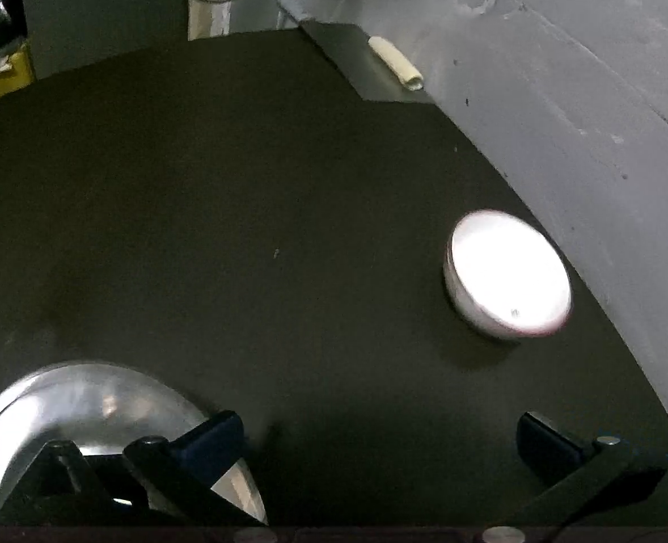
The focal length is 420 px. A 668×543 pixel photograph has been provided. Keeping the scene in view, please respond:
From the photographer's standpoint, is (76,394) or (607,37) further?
(607,37)

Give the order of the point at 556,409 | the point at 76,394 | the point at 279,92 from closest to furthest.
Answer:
the point at 76,394, the point at 556,409, the point at 279,92

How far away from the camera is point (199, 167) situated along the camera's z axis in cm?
29.4

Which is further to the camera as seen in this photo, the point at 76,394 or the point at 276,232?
the point at 276,232

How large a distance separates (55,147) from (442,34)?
36.1cm

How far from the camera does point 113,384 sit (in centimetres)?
17.2

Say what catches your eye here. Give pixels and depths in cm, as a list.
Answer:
- grey wall (659, 149): 21.5 cm
- small cream roll (395, 67): 40.2 cm
- black table (204, 240): 26.0 cm
- white bowl (508, 277): 24.5 cm
- steel plate (87, 410): 16.9 cm

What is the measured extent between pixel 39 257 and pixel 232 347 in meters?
0.150

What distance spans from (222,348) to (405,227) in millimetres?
149

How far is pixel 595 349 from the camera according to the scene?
264mm

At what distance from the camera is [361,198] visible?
0.302 meters

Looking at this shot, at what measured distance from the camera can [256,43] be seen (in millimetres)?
410

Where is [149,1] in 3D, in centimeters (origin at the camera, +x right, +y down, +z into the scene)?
(-45.8, -65.2, 79.8)

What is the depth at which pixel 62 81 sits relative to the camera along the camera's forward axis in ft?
1.103

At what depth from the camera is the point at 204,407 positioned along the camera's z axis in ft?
0.663

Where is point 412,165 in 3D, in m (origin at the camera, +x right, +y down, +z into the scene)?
(0.062, -0.086, 0.334)

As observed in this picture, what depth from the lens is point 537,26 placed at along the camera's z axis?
0.878ft
